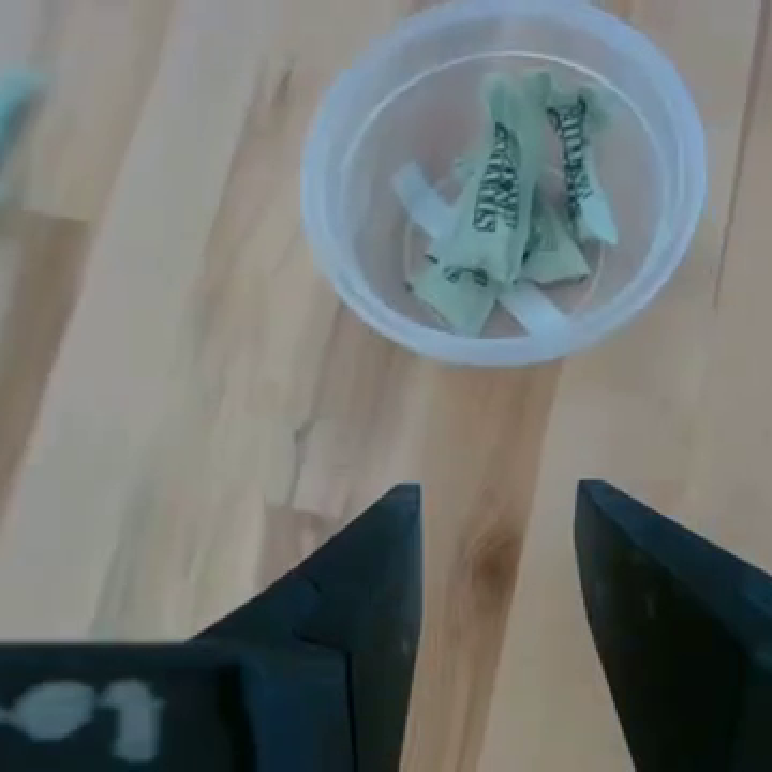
**sideways + vertical offset from gripper axis to the translucent plastic cup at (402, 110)**
Move the gripper 2.3 centimetres left and 6.4 centimetres up.

**Would the translucent plastic cup remain out ahead of the end effector after it moves 20 centimetres forward? (yes/no)**
no

